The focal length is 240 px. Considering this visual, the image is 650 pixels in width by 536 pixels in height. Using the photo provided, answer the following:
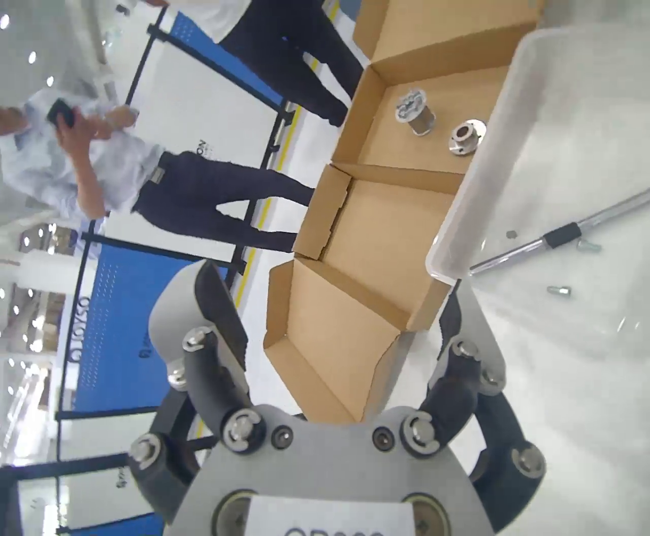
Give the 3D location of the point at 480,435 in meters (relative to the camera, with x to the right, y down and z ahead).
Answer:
(0.199, 0.205, 0.287)

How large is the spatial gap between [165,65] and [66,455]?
290.9cm

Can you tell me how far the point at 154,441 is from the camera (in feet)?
0.217

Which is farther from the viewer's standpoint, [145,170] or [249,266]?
[249,266]

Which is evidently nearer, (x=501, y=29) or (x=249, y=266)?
(x=501, y=29)

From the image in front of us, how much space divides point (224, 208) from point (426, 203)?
1.807m

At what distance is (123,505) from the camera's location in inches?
76.74

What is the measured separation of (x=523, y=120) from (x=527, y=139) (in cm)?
2.7

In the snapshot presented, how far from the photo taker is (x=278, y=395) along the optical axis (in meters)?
1.385

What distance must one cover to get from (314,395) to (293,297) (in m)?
0.212

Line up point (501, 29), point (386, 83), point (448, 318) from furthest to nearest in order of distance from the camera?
1. point (386, 83)
2. point (501, 29)
3. point (448, 318)

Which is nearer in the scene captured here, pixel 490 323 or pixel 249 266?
pixel 490 323

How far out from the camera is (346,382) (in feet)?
1.487

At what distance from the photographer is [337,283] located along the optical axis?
473mm

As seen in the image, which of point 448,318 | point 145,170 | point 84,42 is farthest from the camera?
point 84,42

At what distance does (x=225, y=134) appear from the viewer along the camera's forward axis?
1798 mm

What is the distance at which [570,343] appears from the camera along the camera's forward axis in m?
0.240

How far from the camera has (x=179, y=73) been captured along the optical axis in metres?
1.525

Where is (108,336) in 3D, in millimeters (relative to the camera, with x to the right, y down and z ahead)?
(-1552, 484, 1708)

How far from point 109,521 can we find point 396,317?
3.325 meters

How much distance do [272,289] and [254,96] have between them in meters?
1.938

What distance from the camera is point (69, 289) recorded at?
1.578 meters

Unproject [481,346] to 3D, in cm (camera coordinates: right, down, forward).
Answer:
(5.9, 2.8, 8.7)
